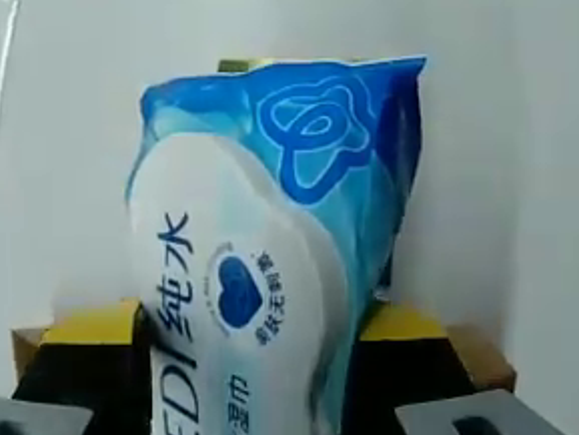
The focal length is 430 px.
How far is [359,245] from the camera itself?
86 mm

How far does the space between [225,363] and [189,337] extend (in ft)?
0.039

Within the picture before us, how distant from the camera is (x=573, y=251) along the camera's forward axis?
0.886 feet

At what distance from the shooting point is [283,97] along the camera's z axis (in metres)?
0.101

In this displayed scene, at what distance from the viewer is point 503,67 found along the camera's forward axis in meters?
0.262

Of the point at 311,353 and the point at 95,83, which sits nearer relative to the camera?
the point at 311,353

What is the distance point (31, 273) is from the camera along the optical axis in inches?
11.26

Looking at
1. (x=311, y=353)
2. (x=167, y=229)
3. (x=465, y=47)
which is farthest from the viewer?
(x=465, y=47)

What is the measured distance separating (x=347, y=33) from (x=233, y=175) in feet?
0.695

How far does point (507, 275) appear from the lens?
0.896 feet

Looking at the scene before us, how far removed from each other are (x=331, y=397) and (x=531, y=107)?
26.6cm

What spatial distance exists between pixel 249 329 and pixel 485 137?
0.240m

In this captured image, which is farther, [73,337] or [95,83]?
[95,83]

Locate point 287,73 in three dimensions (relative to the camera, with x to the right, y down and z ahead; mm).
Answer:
(0, -37, 105)

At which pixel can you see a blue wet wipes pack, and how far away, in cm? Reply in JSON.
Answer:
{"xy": [273, 257], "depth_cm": 8.5}

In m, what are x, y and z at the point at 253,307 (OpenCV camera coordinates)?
(-0.007, 0.019, 0.087)

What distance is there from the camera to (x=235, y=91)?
4.27 inches

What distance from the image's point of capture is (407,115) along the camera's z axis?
9.7 cm
